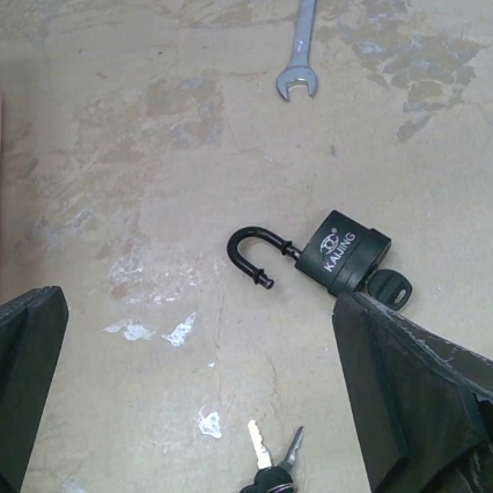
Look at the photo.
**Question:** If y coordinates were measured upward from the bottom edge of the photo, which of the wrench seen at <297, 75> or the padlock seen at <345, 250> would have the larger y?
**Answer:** The wrench.

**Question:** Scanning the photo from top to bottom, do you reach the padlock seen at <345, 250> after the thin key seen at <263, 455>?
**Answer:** No.

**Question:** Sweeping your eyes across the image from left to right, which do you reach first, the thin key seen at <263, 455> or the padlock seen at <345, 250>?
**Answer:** The thin key.

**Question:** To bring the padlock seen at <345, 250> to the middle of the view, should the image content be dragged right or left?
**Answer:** Left.

